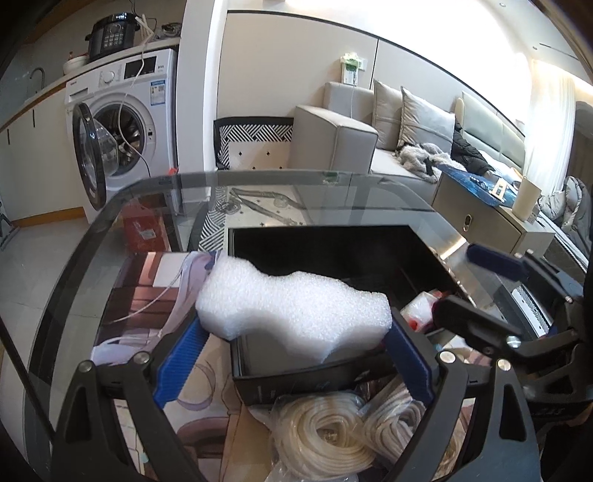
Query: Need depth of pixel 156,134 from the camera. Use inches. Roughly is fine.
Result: Roughly 30 inches.
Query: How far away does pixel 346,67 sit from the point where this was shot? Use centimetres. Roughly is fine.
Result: It's roughly 113 centimetres from the lens.
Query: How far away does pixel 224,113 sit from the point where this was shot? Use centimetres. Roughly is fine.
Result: I'd say 127 centimetres.
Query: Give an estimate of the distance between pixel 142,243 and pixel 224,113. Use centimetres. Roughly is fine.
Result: Somewhere around 136 centimetres.
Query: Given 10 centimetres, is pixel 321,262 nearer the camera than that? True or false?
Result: False
